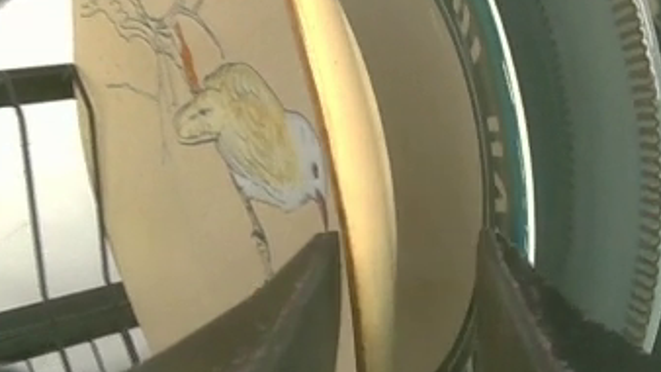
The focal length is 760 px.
How much more must the gripper move forward for its fingers to be level with the dish rack at (67, 341)? No need to be exact. 12 cm
Euclidean distance, fingertips → the cream bird plate at (241, 145)? No need to be exact. 6 cm
Is the dish rack at (67, 341) left or right of the gripper, and by how much? No need to be exact. left: 20 cm
